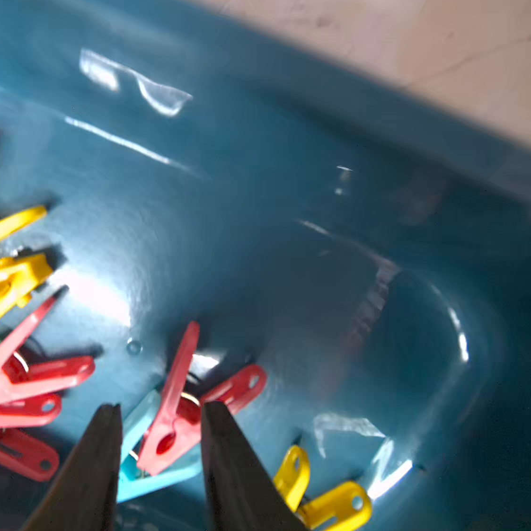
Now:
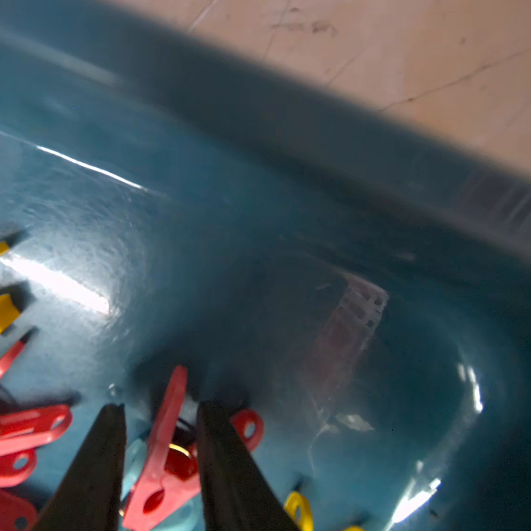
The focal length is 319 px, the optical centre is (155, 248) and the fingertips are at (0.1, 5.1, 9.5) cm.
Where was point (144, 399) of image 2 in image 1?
[159, 354]
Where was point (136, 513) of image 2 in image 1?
[149, 455]
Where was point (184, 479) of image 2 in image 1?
[193, 423]
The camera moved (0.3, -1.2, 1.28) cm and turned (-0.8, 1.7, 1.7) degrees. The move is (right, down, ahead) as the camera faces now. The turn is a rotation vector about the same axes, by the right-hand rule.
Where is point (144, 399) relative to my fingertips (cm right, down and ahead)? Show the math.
In image 1: (159, 354)
Lens distortion: small
Corrected for the turn = (159, 354) rotated by (0.8, -1.7, -1.7) degrees = (153, 349)
Disparity in y = 349 − 399 = -50 px
Pixels from centre = 349 − 248 = 101 px
Depth = (focal length × move down − pixels from centre × move ahead) / disparity = (319 × (-1.2) − 101 × 1.28) / (-50) = (-382.8 − 129.28) / (-50) = -512.08 / (-50) = 10.2 cm
Right of the camera ≈ -0.4 cm
Down from the camera ≈ 4.5 cm
From the fingertips = (right, down, depth) − fingertips = (-0.4, 4.5, 10.2) − (0.1, 5.1, 9.5) = (-0.5, -0.6, 0.7) cm
Between the fingers? maybe
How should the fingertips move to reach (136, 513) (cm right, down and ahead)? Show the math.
In image 1: (149, 455)
Lens distortion: small
Corrected for the turn = (149, 455) rotated by (0.8, -1.7, -1.7) degrees = (146, 449)
Disparity in y = 449 − 513 = -64 px
Pixels from centre = 449 − 248 = 201 px
Depth = (focal length × move down − pixels from centre × move ahead) / disparity = (319 × (-1.2) − 201 × 1.28) / (-64) = (-382.8 − 257.28) / (-64) = -640.08 / (-64) = 10.0 cm
Right of the camera ≈ -0.6 cm
Down from the camera ≈ 7.8 cm
From the fingertips = (right, down, depth) − fingertips = (-0.6, 7.8, 10.0) − (0.1, 5.1, 9.5) = (-0.7, 2.7, 0.5) cm
Between the fingers? no
